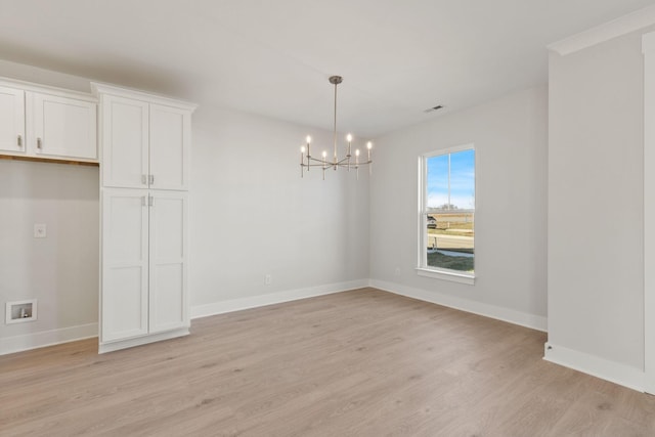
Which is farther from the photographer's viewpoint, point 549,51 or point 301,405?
point 549,51

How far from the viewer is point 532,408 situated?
204 cm

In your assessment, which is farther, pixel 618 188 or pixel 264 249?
pixel 264 249

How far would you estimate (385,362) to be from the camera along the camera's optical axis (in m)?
2.71

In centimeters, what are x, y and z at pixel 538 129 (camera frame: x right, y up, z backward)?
(240, 101, -350)

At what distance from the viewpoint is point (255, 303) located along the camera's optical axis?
175 inches

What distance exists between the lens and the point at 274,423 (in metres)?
1.91

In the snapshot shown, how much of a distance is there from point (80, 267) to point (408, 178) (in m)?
4.48

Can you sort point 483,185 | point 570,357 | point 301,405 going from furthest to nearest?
point 483,185 > point 570,357 > point 301,405

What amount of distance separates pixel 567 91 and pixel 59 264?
16.9 feet

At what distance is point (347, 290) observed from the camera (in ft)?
17.8

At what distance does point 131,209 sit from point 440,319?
369 cm

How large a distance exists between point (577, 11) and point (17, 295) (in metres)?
5.38

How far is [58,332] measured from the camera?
3150 mm

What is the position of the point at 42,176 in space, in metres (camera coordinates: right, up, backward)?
(-2.86, 0.42, -3.09)

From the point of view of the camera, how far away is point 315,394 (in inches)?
87.4

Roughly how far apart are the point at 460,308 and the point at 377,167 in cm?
272

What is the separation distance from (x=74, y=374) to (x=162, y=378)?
763mm

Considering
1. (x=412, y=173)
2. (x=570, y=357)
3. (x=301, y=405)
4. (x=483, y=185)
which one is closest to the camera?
(x=301, y=405)

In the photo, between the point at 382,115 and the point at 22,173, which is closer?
the point at 22,173

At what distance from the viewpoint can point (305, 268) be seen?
497 cm

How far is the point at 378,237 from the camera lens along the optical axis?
560cm

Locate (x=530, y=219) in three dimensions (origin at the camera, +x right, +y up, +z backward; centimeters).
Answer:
(237, -1, -359)
